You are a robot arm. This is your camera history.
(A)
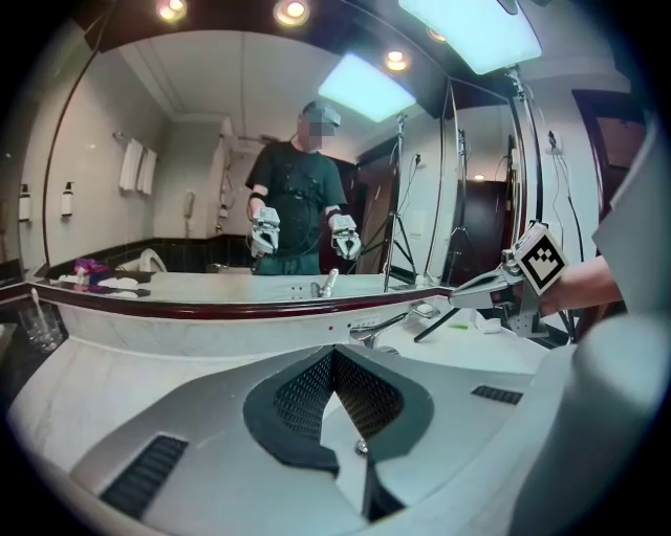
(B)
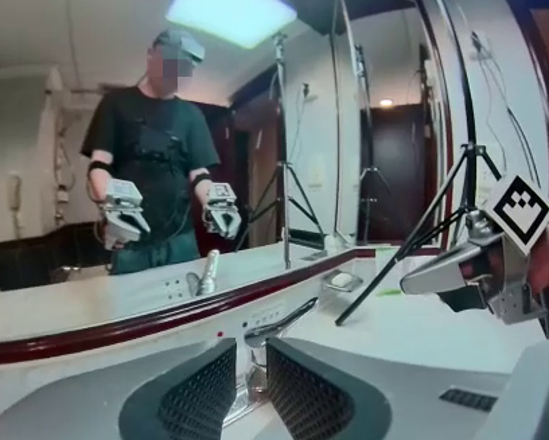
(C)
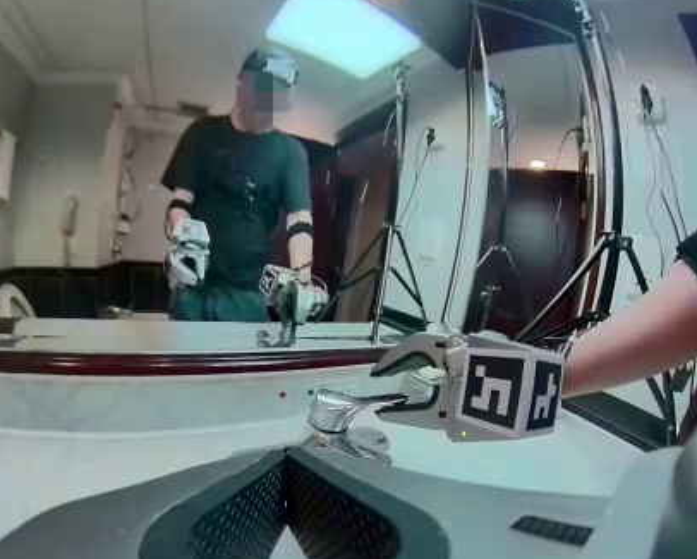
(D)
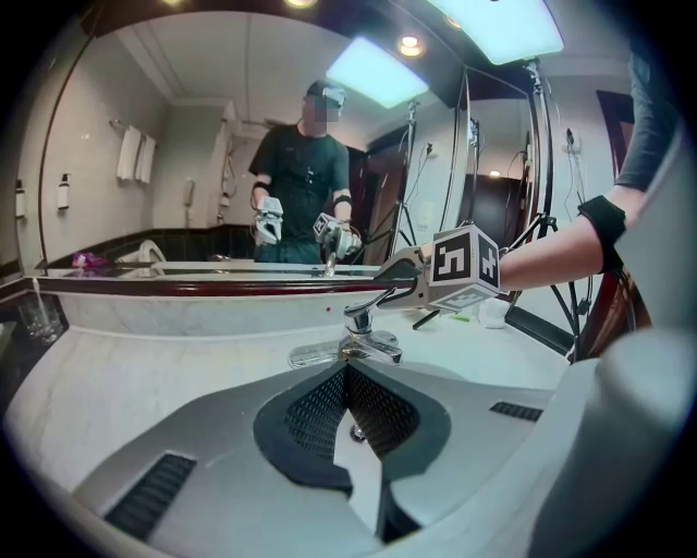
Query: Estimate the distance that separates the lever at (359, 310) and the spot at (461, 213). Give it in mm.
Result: 883mm
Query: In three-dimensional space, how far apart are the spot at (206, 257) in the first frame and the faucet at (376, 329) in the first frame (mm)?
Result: 1814mm
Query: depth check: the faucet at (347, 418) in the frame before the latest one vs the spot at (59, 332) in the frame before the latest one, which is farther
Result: the spot at (59, 332) in the frame before the latest one
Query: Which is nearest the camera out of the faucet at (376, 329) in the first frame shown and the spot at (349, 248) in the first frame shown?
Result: the faucet at (376, 329) in the first frame shown
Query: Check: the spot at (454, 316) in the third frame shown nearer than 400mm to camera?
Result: no
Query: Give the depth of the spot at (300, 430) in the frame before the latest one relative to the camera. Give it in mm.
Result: 374mm
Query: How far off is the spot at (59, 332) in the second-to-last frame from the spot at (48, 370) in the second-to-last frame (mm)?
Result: 548mm
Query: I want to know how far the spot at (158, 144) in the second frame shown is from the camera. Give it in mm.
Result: 703mm
